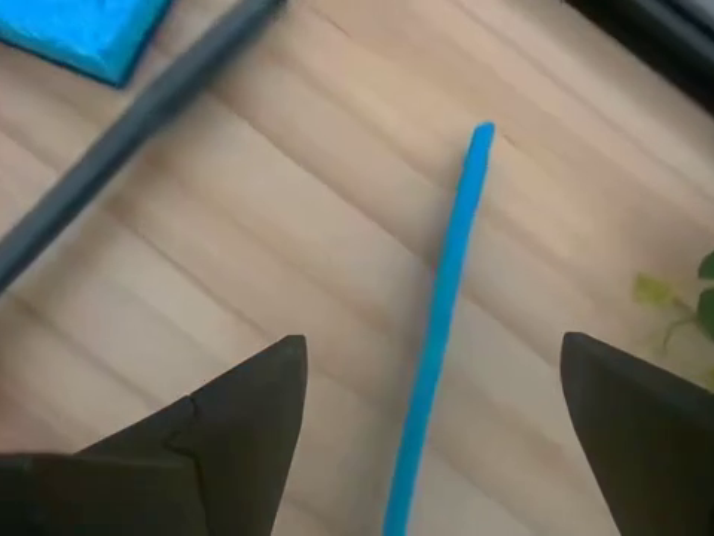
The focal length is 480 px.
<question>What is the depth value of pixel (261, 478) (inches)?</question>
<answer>About 3 inches.</answer>
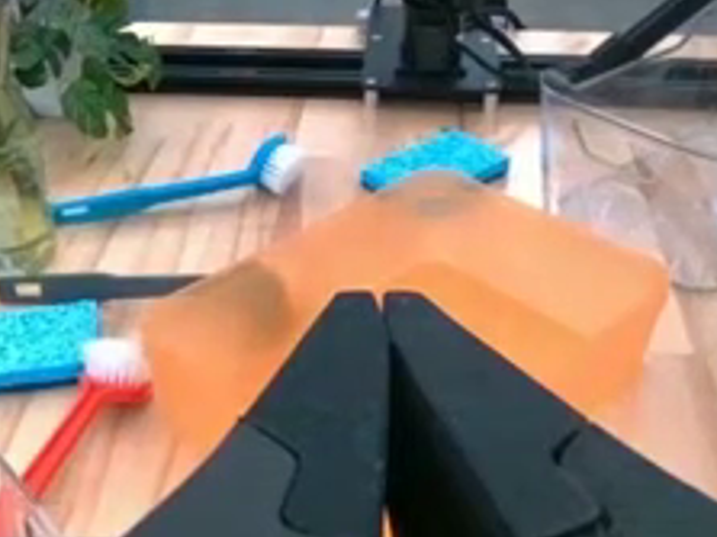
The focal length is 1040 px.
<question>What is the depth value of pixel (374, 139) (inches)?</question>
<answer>About 35 inches.</answer>
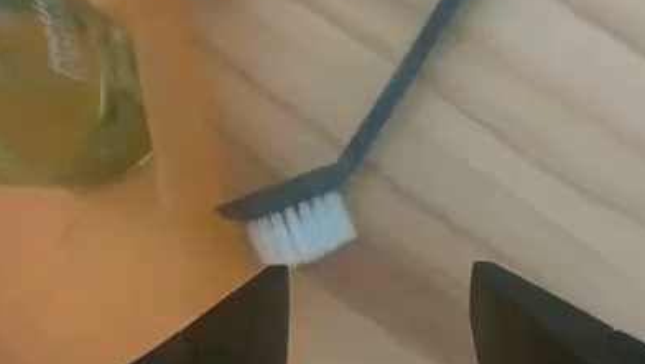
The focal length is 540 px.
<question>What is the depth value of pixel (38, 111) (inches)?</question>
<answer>About 6 inches.</answer>
